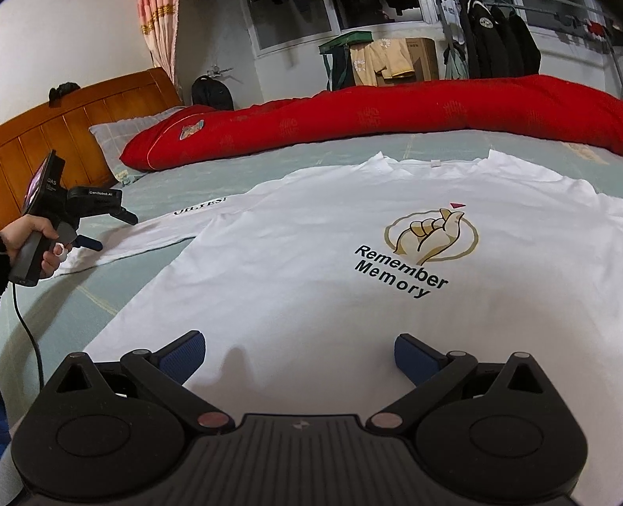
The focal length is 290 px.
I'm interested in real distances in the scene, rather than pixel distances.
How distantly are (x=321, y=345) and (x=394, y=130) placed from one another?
0.568 m

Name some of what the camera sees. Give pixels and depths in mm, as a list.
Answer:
- white T-shirt [311,248]: 244 mm

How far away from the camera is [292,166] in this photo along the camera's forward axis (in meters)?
0.519

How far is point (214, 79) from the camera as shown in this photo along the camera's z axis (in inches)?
71.36

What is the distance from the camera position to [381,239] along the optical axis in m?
0.229

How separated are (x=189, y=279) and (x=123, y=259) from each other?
16.0 centimetres

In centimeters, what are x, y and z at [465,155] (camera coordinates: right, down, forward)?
(24.1, -15.4, 39.8)

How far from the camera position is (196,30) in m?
1.594

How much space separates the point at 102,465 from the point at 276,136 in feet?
2.392

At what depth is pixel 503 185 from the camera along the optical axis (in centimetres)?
27.2

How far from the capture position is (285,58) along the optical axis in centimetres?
210.7

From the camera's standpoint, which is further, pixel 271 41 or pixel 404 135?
pixel 271 41

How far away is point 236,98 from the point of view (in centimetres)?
206.0

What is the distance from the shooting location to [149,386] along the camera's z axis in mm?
64

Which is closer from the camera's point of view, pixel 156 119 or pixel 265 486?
pixel 265 486

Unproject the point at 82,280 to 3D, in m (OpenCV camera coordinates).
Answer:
(-0.311, 0.033, 0.310)

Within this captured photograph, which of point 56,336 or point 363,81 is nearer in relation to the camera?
point 56,336
